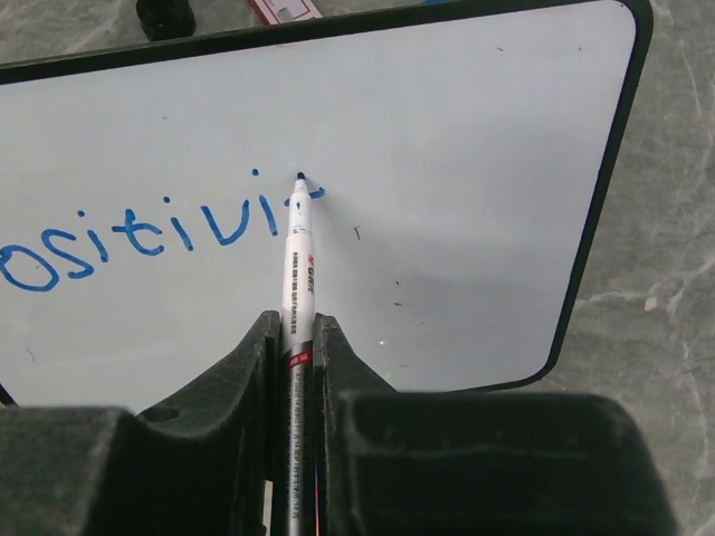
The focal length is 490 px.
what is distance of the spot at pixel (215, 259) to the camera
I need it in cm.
Its depth is about 20.3 centimetres.
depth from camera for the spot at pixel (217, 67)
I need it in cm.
Roughly 15.7 centimetres from the viewpoint.
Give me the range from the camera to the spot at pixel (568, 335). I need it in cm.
It's 33.4 centimetres away.
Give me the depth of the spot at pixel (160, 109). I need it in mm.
Estimated at 162 millimetres.
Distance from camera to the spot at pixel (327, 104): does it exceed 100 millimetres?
Yes
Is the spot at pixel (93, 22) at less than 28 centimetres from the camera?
No
